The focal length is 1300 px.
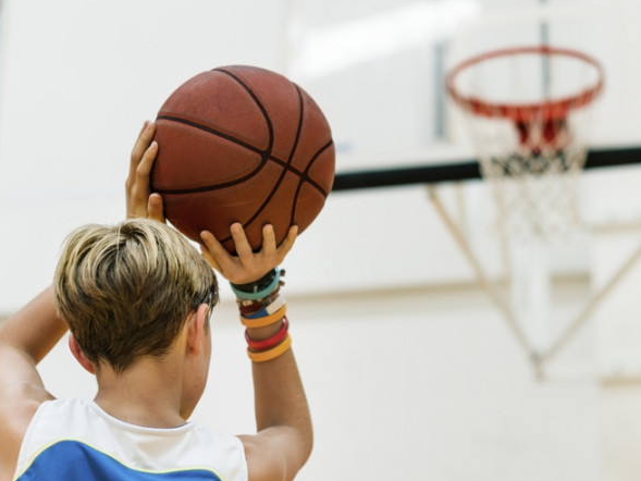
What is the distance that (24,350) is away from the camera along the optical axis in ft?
5.68

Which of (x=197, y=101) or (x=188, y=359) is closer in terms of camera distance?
(x=188, y=359)

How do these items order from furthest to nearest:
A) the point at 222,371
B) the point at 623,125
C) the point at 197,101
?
1. the point at 222,371
2. the point at 623,125
3. the point at 197,101

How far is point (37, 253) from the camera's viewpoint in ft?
23.9

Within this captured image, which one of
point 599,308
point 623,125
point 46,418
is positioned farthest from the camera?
point 599,308

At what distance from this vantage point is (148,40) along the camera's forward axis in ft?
24.4

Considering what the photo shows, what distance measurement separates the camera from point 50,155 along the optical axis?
7428 millimetres

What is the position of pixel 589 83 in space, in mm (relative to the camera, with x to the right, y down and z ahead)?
(1062, -621, 5118)

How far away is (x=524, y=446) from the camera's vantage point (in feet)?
20.6

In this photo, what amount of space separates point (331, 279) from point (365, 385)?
592mm

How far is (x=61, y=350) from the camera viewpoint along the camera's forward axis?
7196 millimetres

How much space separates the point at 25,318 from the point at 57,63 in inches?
237

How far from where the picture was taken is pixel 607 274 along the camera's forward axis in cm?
549

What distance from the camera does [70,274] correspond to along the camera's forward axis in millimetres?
1546

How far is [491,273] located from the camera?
6466 mm

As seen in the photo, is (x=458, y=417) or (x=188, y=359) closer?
(x=188, y=359)

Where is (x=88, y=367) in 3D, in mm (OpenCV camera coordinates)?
(-295, 161, 1656)

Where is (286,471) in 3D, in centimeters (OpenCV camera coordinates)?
(-5, 31, 174)

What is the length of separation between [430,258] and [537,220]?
1743mm

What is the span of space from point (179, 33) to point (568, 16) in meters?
2.82

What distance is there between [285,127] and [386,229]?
4.54 m

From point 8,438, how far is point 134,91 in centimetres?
596

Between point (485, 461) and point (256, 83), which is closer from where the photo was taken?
point (256, 83)
